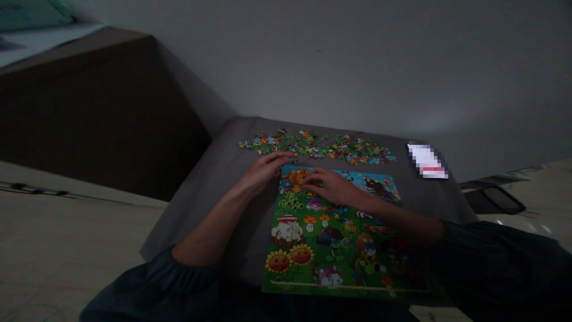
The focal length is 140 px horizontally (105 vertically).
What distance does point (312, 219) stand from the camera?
0.986 ft

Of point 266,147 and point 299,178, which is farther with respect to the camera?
point 266,147

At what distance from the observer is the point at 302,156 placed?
1.319 feet

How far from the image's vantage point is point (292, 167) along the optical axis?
1.233 ft

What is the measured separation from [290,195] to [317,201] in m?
0.065

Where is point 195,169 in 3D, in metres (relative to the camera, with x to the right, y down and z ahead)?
(-0.229, 0.025, 0.346)

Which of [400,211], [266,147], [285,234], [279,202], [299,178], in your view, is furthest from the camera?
[266,147]

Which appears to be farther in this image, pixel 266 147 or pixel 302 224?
pixel 266 147

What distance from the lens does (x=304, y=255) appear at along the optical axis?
257 mm

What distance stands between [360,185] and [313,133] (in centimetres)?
24.7

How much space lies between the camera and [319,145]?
1.416ft

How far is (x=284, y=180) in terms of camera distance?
35.1 centimetres

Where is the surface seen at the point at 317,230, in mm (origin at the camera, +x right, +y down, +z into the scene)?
(54, 183, 285)

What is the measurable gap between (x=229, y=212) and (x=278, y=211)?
0.346 feet

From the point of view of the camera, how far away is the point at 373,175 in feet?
1.287

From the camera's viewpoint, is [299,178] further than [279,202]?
Yes

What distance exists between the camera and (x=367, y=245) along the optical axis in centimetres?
27.8

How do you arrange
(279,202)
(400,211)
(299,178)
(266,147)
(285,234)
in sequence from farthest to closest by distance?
1. (266,147)
2. (299,178)
3. (279,202)
4. (285,234)
5. (400,211)

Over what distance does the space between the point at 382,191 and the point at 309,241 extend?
23.6cm

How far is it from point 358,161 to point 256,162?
294mm

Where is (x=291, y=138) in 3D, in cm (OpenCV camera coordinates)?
(0.5, -9.4, 43.3)

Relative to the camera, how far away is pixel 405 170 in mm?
414

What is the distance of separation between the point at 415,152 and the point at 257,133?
529mm
